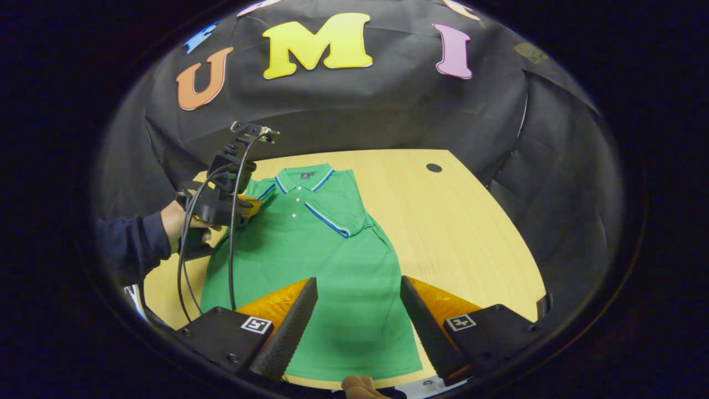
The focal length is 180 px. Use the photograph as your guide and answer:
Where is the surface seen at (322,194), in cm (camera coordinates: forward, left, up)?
(44.6, 8.4, 3.0)

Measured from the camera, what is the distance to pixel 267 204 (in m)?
0.41

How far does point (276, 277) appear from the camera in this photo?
27.0cm

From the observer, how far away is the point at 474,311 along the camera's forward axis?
0.07 m

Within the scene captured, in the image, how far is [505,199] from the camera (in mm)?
660

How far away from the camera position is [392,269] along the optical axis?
0.29m

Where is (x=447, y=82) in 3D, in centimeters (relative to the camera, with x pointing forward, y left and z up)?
(41.1, -32.0, 48.3)

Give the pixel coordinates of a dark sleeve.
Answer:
(130, 246)

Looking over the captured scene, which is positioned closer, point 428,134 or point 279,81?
point 279,81

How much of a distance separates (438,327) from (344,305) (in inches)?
8.36

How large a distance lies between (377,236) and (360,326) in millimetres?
193

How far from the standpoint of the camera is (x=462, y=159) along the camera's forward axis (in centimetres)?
67.4

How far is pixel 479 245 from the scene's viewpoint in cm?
31.3

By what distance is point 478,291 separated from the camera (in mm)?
236

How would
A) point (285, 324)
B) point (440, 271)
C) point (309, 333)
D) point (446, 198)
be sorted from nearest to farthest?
point (285, 324) → point (309, 333) → point (440, 271) → point (446, 198)

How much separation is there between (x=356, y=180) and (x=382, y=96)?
33.2 cm

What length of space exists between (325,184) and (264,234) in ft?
0.74

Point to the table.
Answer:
(471,222)

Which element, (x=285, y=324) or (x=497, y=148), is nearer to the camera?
(x=285, y=324)
